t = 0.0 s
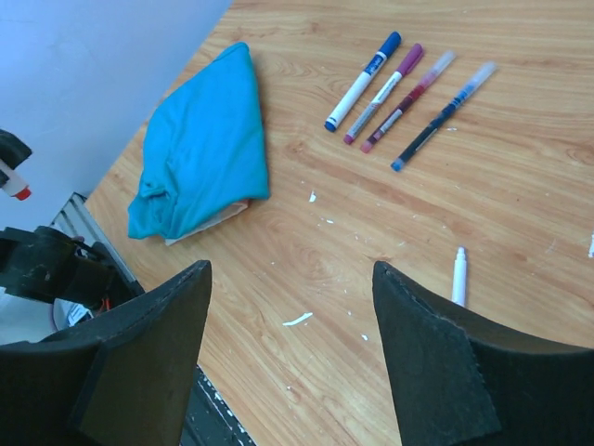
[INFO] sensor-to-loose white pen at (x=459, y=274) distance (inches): 11.4
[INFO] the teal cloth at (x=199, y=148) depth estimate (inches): 20.9
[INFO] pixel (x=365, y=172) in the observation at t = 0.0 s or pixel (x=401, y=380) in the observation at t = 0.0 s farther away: pixel (x=365, y=172) in the observation at t = 0.0 s
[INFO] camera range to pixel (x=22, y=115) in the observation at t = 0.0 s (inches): 25.1
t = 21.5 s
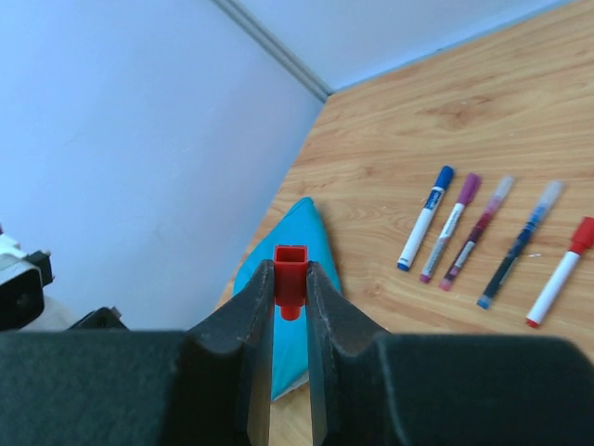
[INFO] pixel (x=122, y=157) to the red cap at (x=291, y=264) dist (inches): 27.5
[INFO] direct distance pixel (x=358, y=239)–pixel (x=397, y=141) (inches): 7.1
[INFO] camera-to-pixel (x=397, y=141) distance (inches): 23.1
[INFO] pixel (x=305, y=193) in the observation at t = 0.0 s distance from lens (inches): 16.6
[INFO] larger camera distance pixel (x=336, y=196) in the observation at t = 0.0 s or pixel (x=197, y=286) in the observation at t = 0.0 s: pixel (x=336, y=196) in the observation at t = 0.0 s
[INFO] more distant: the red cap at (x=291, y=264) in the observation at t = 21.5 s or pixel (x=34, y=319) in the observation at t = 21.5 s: pixel (x=34, y=319) in the observation at t = 21.5 s
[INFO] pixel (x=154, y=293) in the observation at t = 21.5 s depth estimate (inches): 30.4
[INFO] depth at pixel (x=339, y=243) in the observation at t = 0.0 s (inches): 14.5
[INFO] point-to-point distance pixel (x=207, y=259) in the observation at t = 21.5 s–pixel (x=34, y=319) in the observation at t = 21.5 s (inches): 23.8
